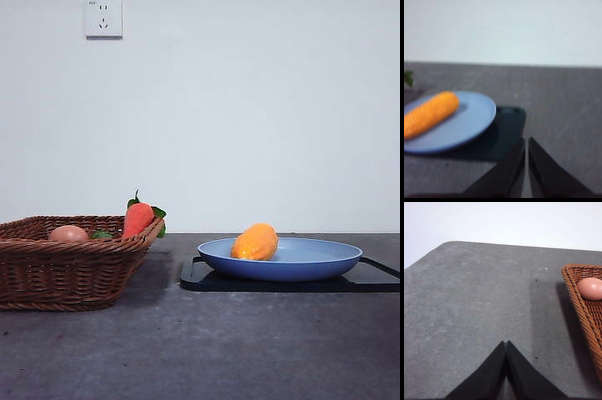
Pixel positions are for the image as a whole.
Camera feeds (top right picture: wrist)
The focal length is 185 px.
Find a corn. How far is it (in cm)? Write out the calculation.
Pixel: (426, 114)
Endpoints: (418, 106), (431, 127)
Size in pixels = sqrt((431 - 418)^2 + (127 - 106)^2) = 25 px
True size: about 4.6 cm
Depth = focal length * true size / size in pixels = 185 * 4.6 / 25 = 34.0 cm
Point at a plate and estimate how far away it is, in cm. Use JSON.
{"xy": [472, 119], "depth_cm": 38.6}
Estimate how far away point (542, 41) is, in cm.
68.4
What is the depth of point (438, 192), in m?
0.251
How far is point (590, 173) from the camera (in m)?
0.276
